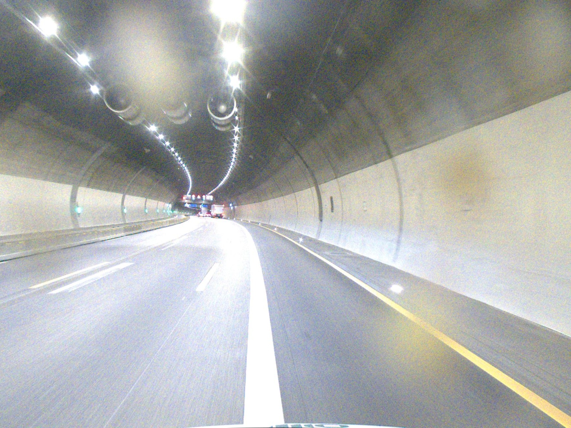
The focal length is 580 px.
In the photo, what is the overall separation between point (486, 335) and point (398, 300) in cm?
319

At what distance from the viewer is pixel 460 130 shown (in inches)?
441

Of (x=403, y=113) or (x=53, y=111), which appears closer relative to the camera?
(x=403, y=113)

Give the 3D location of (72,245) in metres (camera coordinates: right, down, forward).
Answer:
(-8.56, 1.21, 22.98)

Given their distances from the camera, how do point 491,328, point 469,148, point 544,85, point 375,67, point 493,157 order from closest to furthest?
point 491,328
point 544,85
point 493,157
point 469,148
point 375,67

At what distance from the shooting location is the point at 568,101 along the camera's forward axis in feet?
24.7

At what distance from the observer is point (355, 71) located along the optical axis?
15.1 meters

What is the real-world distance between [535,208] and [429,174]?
5004mm

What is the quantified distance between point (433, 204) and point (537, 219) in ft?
16.1

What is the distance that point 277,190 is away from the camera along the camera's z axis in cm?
5896

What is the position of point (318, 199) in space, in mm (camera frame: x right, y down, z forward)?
(1978, -796, 34506)

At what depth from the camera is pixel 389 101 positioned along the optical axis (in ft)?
47.0

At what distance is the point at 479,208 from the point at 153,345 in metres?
7.00

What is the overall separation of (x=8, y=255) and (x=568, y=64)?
15332 millimetres

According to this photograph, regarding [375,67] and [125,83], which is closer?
[375,67]

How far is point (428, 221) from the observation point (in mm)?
14179

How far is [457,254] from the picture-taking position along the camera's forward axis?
469 inches

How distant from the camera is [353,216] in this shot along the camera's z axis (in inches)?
947

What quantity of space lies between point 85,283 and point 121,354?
639cm

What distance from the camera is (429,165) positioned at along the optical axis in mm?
13647

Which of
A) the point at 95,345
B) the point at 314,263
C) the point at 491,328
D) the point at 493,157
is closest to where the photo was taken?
the point at 95,345

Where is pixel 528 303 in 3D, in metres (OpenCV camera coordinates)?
(3.61, 1.27, 8.64)

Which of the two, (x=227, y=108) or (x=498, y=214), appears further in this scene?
(x=227, y=108)
